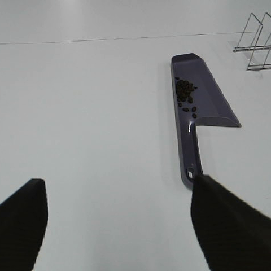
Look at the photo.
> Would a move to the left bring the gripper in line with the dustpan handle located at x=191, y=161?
No
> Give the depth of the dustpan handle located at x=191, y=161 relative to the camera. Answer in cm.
Approximately 43.5 cm
